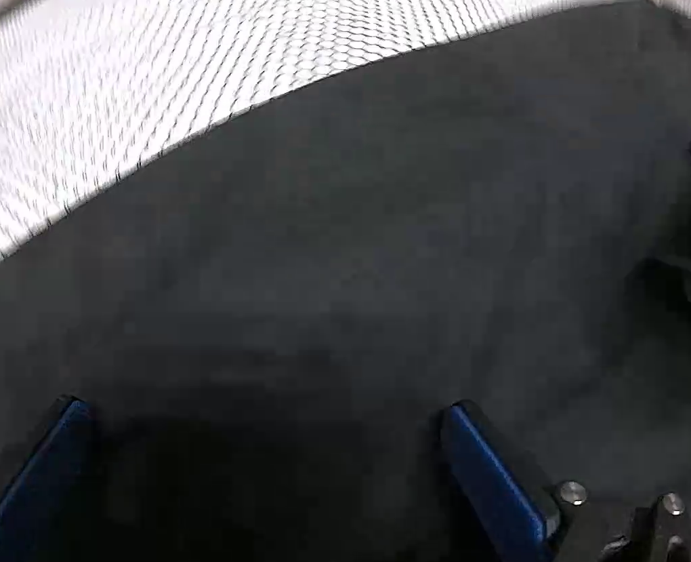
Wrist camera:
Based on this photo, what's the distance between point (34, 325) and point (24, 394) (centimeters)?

About 2.7 cm

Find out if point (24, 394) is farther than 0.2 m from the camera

Nope

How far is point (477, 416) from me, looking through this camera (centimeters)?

About 10.8 cm

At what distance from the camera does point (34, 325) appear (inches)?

About 4.8 in

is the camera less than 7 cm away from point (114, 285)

Nope

